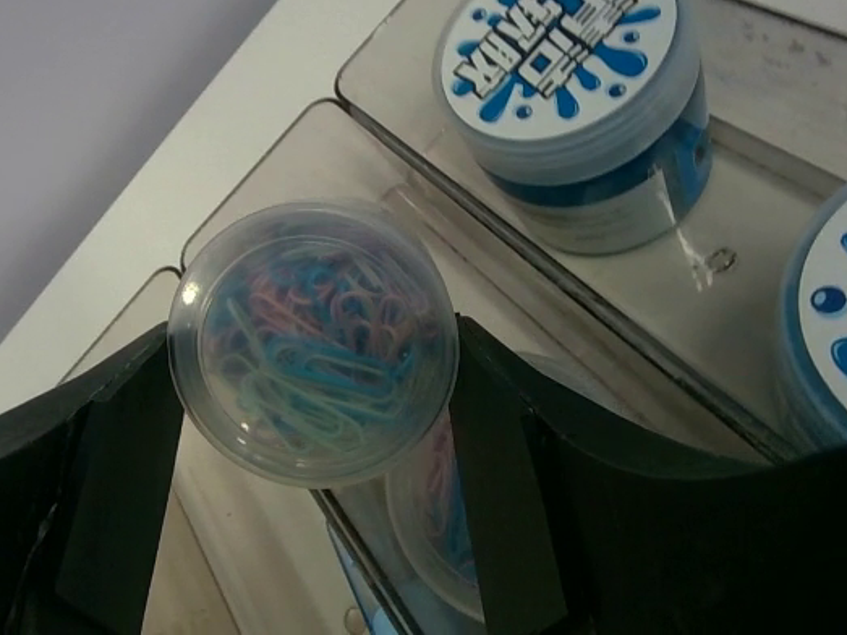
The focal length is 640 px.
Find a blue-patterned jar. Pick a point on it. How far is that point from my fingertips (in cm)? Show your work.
Where the fingertips would meet: at (317, 333), depth ≈ 14.9 cm
Blue-patterned jar: at (569, 80), depth ≈ 15.2 cm
Ahead = object depth - fingertip depth = 15.2 - 14.9 = 0.3 cm
Right of the fingertips ≈ 6.0 cm
Down from the fingertips ≈ -6.0 cm
Total distance = √(ahead² + right² + down²) = √(0.3² + 6.0² + (-6.0)²) = 8.5 cm
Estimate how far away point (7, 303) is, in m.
0.387
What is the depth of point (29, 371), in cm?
34.5
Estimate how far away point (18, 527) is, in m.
0.070
